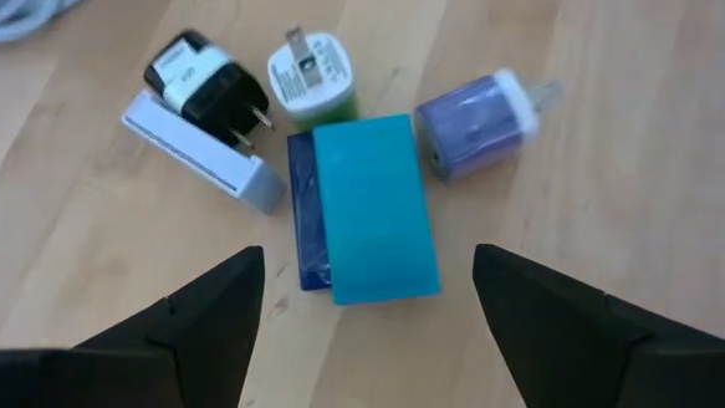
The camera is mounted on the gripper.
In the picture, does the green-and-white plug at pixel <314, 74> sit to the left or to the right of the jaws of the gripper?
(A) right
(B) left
(B)
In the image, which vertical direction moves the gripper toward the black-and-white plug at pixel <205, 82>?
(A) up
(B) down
(A)
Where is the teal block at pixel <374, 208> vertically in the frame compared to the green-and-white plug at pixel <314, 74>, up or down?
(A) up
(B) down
(B)
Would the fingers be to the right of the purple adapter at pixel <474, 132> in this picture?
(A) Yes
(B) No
(B)
